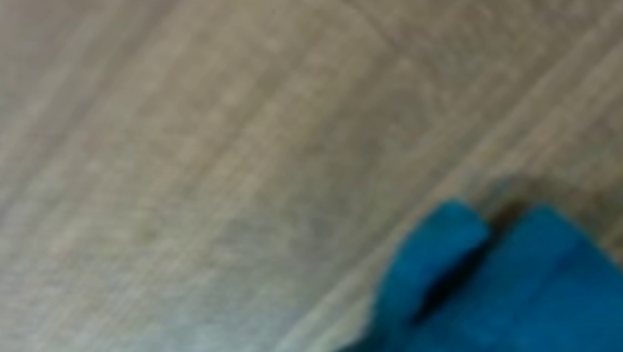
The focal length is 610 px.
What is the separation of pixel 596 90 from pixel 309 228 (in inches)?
2.52

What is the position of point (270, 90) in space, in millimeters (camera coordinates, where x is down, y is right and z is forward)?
(-20, -9, 145)

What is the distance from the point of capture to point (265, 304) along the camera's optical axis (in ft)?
0.44

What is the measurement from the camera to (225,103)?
0.498 ft

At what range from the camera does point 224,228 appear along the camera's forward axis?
14.5 cm

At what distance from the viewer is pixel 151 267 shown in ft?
0.51

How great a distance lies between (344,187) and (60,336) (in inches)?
3.70

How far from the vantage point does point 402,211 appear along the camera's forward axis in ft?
0.39

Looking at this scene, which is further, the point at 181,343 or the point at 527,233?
the point at 181,343

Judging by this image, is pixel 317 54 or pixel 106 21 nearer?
pixel 317 54

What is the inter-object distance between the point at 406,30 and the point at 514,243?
0.167 ft

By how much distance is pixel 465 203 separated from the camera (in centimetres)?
11.3

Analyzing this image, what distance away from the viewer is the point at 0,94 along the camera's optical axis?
20.5cm

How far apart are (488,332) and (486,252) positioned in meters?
0.01

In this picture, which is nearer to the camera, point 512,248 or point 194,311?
point 512,248

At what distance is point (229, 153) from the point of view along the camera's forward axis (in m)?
0.15

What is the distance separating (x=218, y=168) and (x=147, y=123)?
2.9cm

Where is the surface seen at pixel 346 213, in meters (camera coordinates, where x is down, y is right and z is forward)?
(0.008, 0.008, 0.127)

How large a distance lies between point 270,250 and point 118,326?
0.165 feet

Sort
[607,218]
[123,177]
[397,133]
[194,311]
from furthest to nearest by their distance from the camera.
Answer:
[123,177], [194,311], [397,133], [607,218]

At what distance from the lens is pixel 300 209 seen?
0.13 meters

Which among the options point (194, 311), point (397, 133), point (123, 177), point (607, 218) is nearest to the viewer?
point (607, 218)

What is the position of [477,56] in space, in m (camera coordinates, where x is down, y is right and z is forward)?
(-0.023, 0.033, 0.118)
